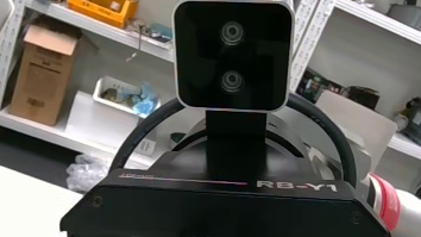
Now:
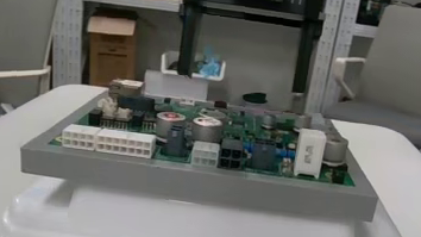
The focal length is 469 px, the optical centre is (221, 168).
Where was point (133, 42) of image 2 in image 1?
[70, 60]
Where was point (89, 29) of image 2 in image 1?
[26, 37]
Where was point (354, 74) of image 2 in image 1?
hidden
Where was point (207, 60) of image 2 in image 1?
[143, 96]
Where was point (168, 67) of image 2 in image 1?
[101, 93]
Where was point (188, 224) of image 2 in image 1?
out of view
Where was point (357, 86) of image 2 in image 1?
hidden
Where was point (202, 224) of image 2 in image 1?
out of view
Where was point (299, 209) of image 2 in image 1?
out of view
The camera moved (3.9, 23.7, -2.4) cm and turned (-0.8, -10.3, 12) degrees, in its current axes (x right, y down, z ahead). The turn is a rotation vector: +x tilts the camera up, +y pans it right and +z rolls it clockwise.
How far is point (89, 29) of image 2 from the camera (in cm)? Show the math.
In image 1: (26, 37)
Lens distortion: small
With the camera's turn undone = (26, 37) rotated by (0.8, 10.3, -12) degrees = (96, 71)
Disparity in y = 71 - 29 = 42 px
Pixels from centre = 71 - 168 = -97 px
Depth = (focal length * move down - pixels from centre * move ahead) / disparity = (469 * 23.7 - (-97) * (-2.4)) / 42 = (11115.3 - 232.8) / 42 = 10882.5 / 42 = 259.1 cm
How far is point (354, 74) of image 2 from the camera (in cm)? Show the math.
In image 1: hidden, so can't triangulate
Depth ~ 268.6 cm
